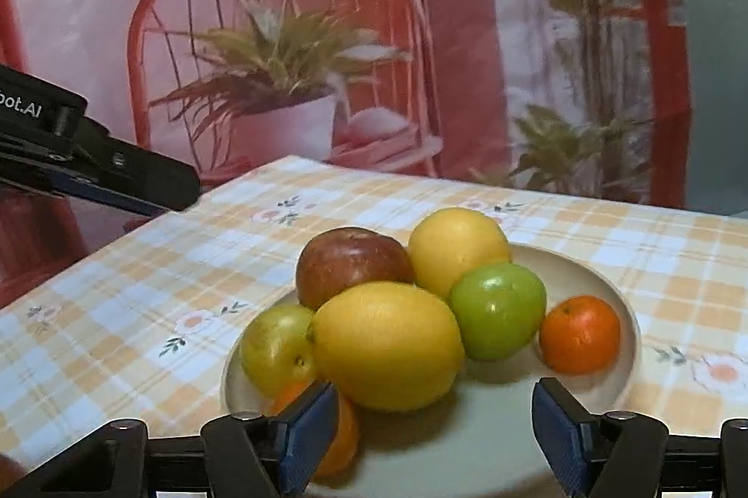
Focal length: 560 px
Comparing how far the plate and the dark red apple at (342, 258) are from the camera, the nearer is the plate.
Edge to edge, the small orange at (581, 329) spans 1.5 inches.
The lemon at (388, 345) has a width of 2.4 inches.
